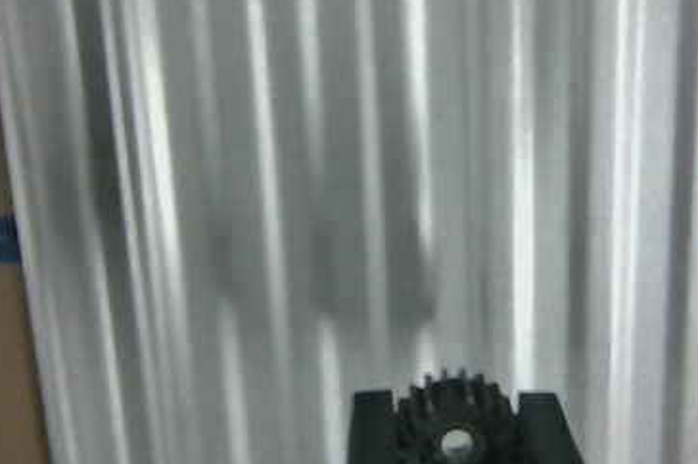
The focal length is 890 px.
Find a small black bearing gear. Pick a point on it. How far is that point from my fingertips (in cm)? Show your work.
Where the fingertips would meet: pixel (454, 449), depth ≈ 16.0 cm
Small black bearing gear: pixel (455, 420), depth ≈ 14.5 cm
Ahead = object depth - fingertip depth = 14.5 - 16.0 = -1.5 cm
Right of the fingertips ≈ -0.1 cm
Down from the fingertips ≈ -1.0 cm
Straight-line distance = sqrt(ahead^2 + right^2 + down^2) = sqrt((-1.5)^2 + (-0.1)^2 + (-1.0)^2) = 1.8 cm
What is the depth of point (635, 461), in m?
0.19
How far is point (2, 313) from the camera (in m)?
0.18
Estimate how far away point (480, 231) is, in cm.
17.7
